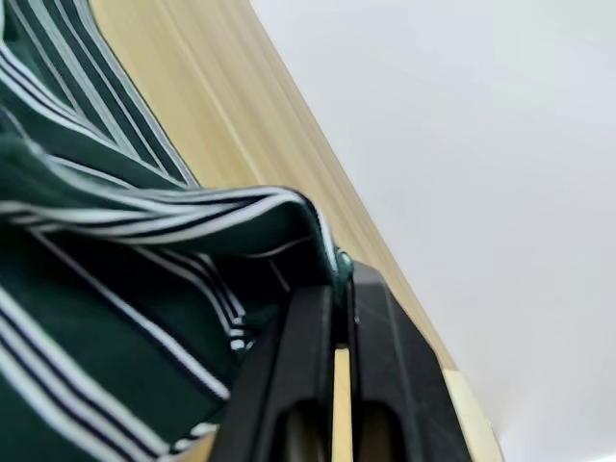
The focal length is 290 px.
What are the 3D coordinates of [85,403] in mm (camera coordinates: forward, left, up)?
(121, 93, -66)

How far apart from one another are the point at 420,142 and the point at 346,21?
256 mm

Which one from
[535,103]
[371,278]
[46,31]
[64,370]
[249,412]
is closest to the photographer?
[249,412]

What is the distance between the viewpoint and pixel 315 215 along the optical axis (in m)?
0.08

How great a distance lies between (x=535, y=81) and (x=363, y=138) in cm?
28.0

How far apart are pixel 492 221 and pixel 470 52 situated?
0.938ft

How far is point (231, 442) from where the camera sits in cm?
4.9

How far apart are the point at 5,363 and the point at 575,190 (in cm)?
67.1

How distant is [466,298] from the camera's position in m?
0.57

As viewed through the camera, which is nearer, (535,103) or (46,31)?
(46,31)

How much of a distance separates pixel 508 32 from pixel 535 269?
0.39 m

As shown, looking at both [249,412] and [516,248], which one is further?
[516,248]

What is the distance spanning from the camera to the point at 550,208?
0.49m

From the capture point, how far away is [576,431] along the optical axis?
542mm

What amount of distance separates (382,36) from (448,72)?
0.431 ft

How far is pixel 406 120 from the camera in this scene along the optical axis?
1.776ft

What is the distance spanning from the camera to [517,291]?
1.758 feet

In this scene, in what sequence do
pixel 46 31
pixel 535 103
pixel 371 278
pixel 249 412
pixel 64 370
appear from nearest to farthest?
pixel 249 412 < pixel 371 278 < pixel 64 370 < pixel 46 31 < pixel 535 103

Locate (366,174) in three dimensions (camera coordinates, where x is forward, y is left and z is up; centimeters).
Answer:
(58.9, -11.6, 14.1)

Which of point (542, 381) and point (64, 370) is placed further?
point (542, 381)

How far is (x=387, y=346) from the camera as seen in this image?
0.198 feet

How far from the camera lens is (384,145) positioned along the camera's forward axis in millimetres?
566

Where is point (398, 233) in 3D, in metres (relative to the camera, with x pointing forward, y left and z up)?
(0.588, -0.182, 0.023)
